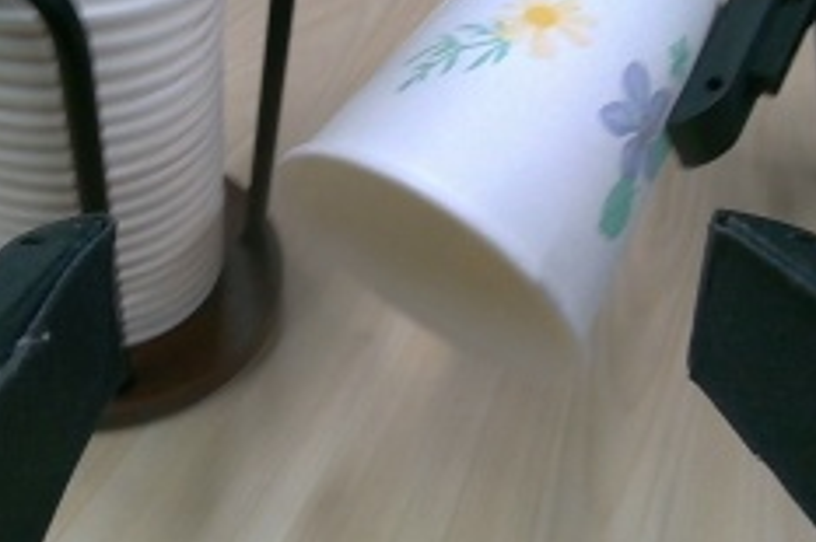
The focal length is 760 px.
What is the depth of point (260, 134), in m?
0.210
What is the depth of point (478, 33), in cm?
13.9
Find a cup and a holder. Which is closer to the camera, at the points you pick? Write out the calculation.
Cup: at (464, 190), depth ~ 11.9 cm
Holder: at (194, 354), depth ~ 20.8 cm
Depths: 11.9 < 20.8
Answer: cup
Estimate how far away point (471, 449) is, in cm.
21.2
